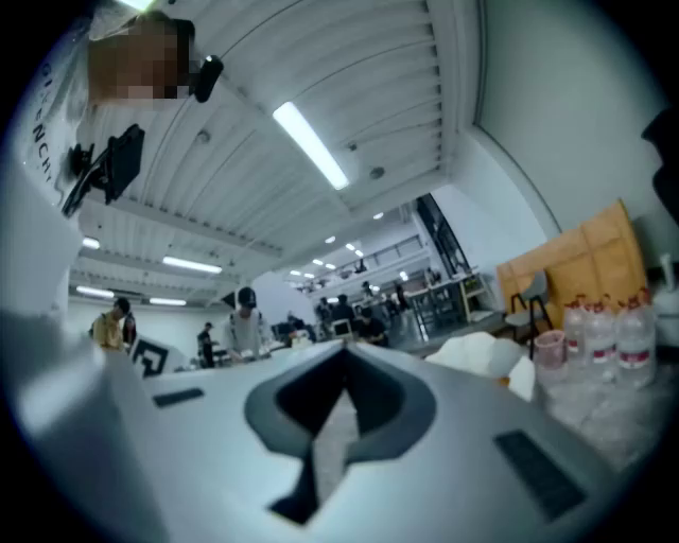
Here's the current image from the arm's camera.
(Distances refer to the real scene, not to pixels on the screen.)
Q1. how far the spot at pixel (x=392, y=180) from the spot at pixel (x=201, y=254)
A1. 4.00 m

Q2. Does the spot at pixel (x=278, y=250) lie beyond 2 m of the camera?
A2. yes

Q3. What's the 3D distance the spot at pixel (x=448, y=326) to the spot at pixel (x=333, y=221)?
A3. 2.88 m

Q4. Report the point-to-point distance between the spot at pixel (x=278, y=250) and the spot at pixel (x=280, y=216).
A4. 1.21 m

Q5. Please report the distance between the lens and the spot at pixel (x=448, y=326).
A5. 2.42 m

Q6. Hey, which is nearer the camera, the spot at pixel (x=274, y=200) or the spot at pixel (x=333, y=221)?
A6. the spot at pixel (x=274, y=200)

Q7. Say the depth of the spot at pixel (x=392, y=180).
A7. 2.43 m

